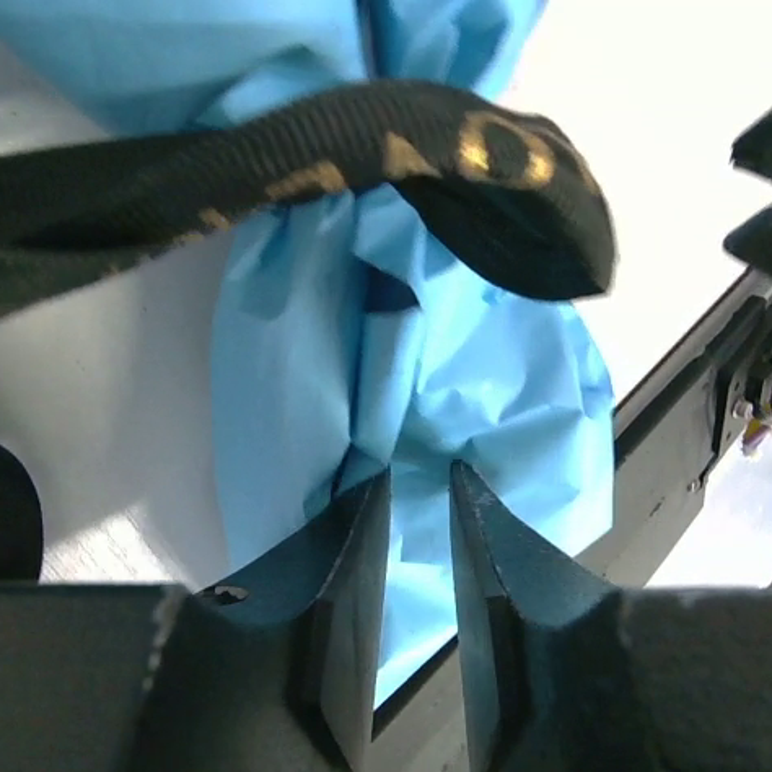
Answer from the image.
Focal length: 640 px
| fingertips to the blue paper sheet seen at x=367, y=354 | 1.5 in. |
